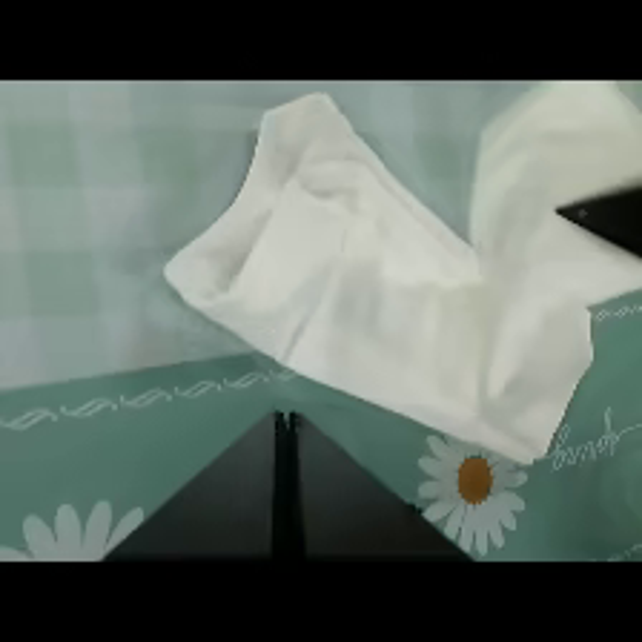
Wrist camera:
Which is nearer in depth, the spot at x=351, y=233 or the spot at x=551, y=273?
=> spot at x=351, y=233
Which is nearer in depth, the spot at x=374, y=288 or the spot at x=213, y=411?
=> spot at x=213, y=411
Which is nearer in depth, the spot at x=488, y=184 or the spot at x=293, y=150?
=> spot at x=293, y=150
